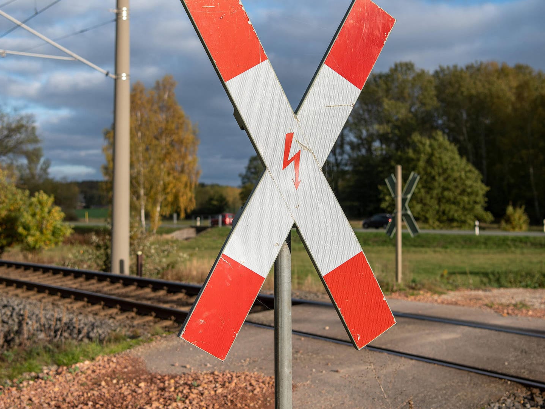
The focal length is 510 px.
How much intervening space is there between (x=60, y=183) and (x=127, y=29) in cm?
5350

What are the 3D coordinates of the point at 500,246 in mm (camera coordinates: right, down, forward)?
(11485, 2114, 26360)

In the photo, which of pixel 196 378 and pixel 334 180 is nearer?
pixel 334 180

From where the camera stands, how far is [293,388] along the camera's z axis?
171 inches

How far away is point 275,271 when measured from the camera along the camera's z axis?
1925mm

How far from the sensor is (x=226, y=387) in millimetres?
4278

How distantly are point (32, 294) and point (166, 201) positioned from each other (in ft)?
74.9

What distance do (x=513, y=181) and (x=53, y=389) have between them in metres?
51.2

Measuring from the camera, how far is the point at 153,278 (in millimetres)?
11685

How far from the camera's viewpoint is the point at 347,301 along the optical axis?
1926 millimetres

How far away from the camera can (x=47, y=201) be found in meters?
19.5

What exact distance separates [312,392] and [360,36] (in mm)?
3219

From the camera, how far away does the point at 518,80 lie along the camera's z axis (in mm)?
53566

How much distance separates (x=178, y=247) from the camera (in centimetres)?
2335

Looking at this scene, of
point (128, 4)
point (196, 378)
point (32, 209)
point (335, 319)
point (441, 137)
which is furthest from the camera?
point (441, 137)

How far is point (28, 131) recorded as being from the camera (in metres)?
48.2

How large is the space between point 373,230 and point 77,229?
953 inches

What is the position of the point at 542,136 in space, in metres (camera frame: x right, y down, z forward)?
(24.27, -6.08, 47.19)

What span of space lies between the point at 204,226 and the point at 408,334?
2958cm

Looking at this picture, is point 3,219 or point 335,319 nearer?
point 335,319

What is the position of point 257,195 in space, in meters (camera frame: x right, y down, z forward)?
(-0.05, -0.03, 1.76)

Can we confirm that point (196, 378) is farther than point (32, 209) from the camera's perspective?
No

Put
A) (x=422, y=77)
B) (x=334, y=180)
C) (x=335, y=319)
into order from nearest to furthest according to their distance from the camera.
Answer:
(x=334, y=180), (x=335, y=319), (x=422, y=77)
